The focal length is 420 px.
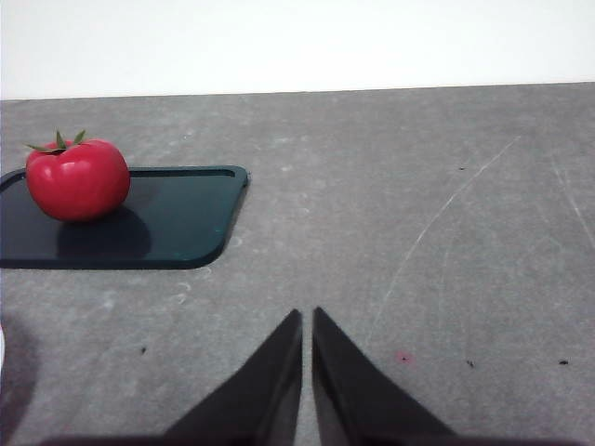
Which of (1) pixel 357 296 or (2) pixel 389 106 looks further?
(2) pixel 389 106

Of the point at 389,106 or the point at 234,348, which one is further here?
the point at 389,106

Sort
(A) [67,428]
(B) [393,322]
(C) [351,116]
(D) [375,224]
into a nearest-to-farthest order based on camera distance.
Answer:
(A) [67,428], (B) [393,322], (D) [375,224], (C) [351,116]

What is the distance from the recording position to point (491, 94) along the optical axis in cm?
63.6

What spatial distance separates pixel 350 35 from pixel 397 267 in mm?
453

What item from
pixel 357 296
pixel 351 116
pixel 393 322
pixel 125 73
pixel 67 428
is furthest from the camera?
pixel 125 73

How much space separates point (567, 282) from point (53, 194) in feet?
1.293

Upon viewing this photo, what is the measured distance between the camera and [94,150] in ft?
1.158

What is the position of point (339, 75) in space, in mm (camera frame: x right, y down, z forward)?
(56, -234, 671)

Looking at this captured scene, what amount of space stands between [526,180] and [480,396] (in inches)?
10.33

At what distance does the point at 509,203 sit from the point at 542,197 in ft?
0.113

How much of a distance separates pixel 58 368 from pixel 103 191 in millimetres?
154

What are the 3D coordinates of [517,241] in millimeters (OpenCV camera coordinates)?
(169, 15, 335)

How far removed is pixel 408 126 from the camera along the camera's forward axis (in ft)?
1.781

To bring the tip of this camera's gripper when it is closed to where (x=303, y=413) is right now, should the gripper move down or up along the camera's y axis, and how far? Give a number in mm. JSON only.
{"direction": "down", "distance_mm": 71}

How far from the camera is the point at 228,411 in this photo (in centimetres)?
7.3

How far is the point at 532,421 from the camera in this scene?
21.1 cm

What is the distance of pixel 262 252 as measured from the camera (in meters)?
0.336

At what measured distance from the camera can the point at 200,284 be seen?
30.7cm

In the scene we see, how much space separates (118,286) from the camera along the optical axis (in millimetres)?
310

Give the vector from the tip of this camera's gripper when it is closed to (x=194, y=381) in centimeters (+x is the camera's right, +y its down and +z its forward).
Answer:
(-6.4, 6.2, 11.7)

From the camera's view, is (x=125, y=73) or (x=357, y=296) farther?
(x=125, y=73)

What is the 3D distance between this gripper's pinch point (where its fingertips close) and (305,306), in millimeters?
164

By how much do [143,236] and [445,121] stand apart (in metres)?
0.404

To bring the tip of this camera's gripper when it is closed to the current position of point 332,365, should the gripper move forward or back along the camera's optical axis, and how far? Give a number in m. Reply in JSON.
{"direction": "back", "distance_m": 0.035}

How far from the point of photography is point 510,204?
0.379 metres

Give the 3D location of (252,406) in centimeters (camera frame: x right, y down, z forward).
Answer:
(-0.9, 3.2, 7.4)
